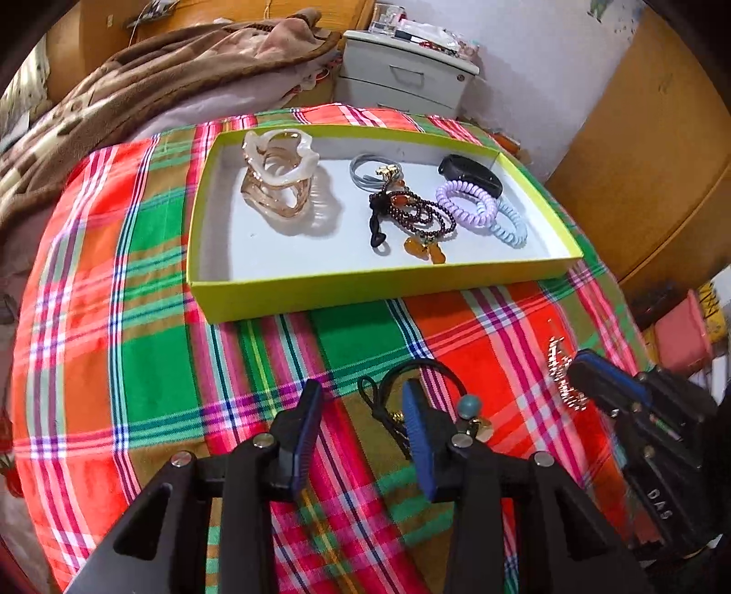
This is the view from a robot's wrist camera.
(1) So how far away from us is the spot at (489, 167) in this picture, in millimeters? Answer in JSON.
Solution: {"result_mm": 255}
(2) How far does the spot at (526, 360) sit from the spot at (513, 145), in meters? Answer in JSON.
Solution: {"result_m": 1.151}
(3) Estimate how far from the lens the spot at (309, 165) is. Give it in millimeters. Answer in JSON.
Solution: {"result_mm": 141}
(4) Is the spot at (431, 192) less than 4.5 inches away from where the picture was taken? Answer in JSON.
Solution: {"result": false}
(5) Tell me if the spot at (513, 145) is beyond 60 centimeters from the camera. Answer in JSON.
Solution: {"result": true}
